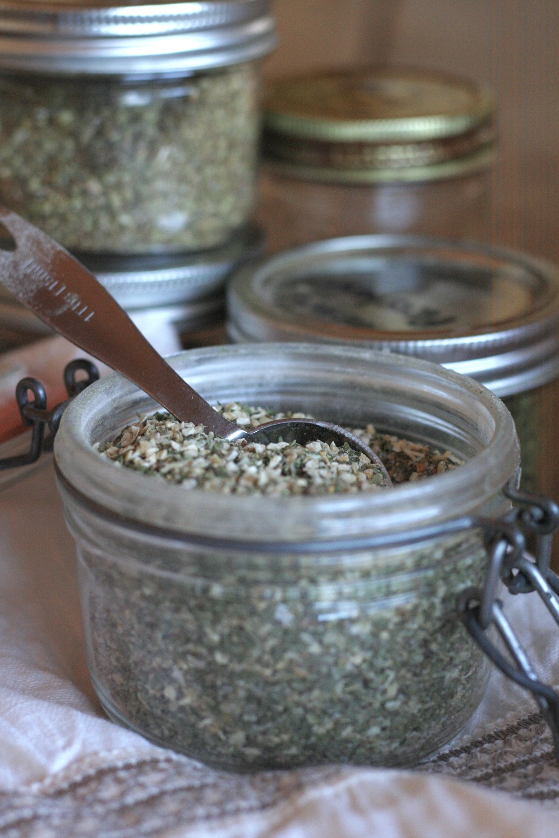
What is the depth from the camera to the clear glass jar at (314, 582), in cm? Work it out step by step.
Edges: (55, 469), (519, 469)
Actual size parallel to the image plane ≈ 10.2 cm
Size in pixels = 519 - 55 = 464 px
Focal length ≈ 2640 px
Depth = focal length * actual size / size in pixels = 2640 * 10.2 / 464 = 58.0 cm
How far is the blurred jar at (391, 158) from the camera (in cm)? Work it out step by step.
Edges: (263, 153), (493, 153)
Actual size parallel to the image plane ≈ 6.6 cm
Size in pixels = 493 - 263 = 230 px
Depth = focal length * actual size / size in pixels = 2640 * 6.6 / 230 = 75.8 cm
